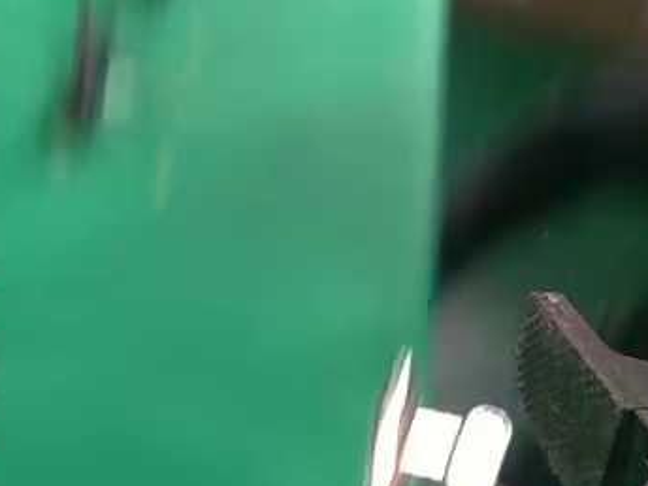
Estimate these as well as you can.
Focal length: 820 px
### the depth at the spot at <285, 123>?
A: 10.8 centimeters B: 21.8 centimeters C: 43.8 centimeters
C

### the depth at the spot at <97, 10>?
A: 25.1 centimeters B: 7.7 centimeters C: 13.9 centimeters D: 45.4 centimeters
D

### the depth at the spot at <349, 230>?
A: 85.5 centimeters B: 177.0 centimeters C: 41.3 centimeters
C

### the depth at the spot at <287, 189>?
A: 41.9 centimeters B: 19.8 centimeters C: 4.4 centimeters D: 9.4 centimeters
A

### the depth at the spot at <358, 119>?
A: 21.1 centimeters B: 44.7 centimeters
B

